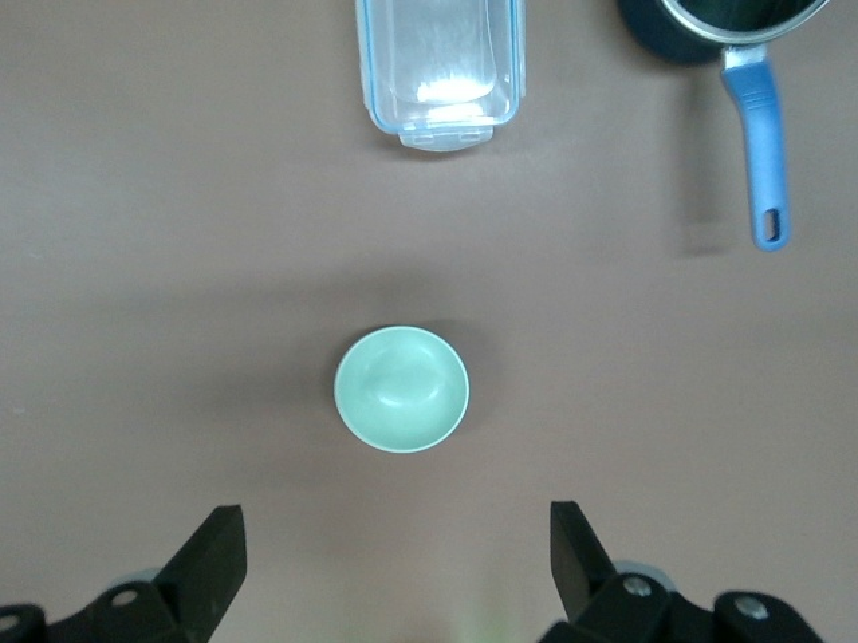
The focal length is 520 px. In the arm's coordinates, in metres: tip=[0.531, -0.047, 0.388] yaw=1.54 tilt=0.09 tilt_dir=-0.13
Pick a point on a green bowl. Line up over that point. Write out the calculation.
Green bowl: pixel (400, 385)
Going straight down, the gripper lands at: (421, 302)
Offset right in the picture ≈ -0.025 m
Offset up in the picture ≈ -0.091 m
Picture right, in the arm's axes = (cos(yaw), sin(yaw)) = (cos(1.54), sin(1.54)) = (0.031, 1.000)
Picture up, in the arm's axes = (-sin(yaw), cos(yaw)) = (-1.000, 0.031)
Move = offset right × picture right + offset up × picture up = -0.025 × (0.031, 1.000) + (-0.091) × (-1.000, 0.031) = (0.090, -0.028) m
Goal = tip + move = (0.531, -0.047) + (0.090, -0.028) = (0.621, -0.075) m
Distance to move = √(0.090² + (-0.028)²) = 0.094 m
Lined up already (within 0.02 m)? 0.094 ≥ 0.02, so no
